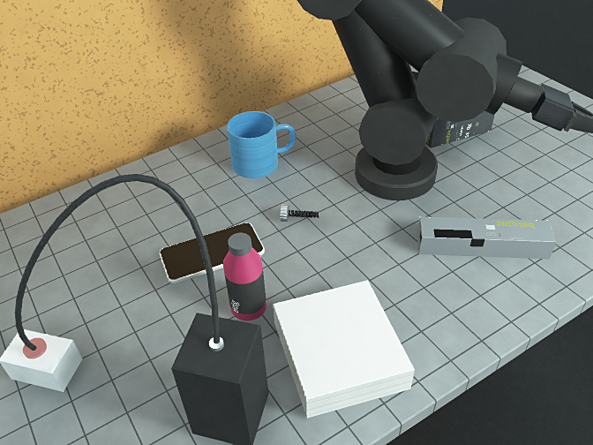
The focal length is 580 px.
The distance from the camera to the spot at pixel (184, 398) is 63.5 centimeters.
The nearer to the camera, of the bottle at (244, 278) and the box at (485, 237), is the bottle.
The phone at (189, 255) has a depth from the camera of 90.0 centimeters.
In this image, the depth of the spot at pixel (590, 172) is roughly 102.7 centimeters.
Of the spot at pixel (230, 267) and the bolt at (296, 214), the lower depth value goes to the spot at pixel (230, 267).
